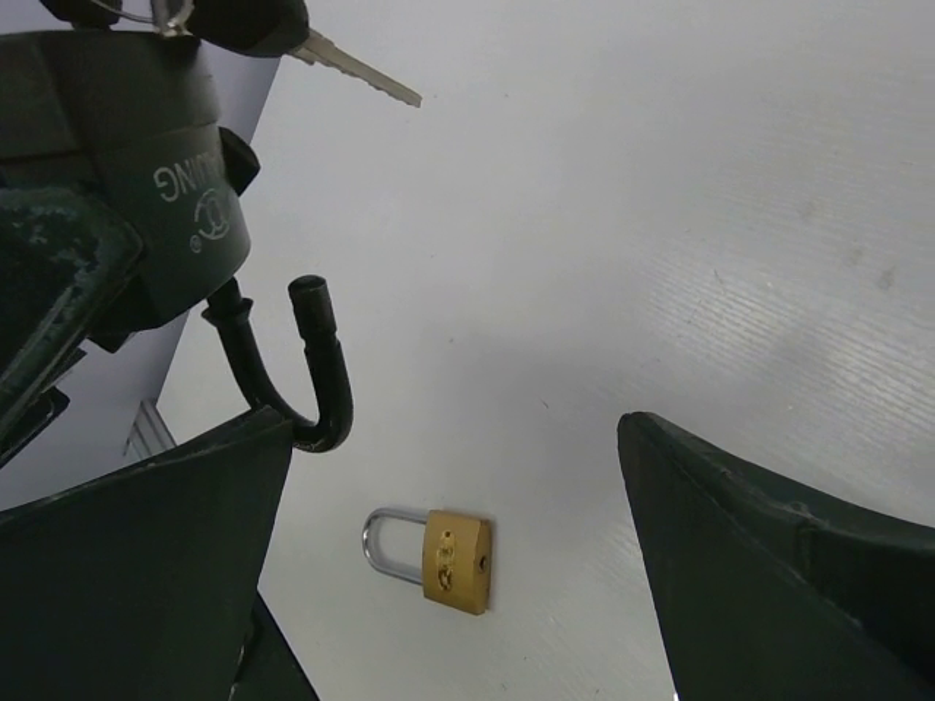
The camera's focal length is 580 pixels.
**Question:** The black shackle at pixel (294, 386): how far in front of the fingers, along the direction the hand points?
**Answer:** ~23.0 centimetres.

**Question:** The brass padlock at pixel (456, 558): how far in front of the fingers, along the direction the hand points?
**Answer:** ~4.6 centimetres.

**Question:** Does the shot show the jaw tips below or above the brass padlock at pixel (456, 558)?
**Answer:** Above.

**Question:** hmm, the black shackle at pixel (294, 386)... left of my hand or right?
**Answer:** Left.

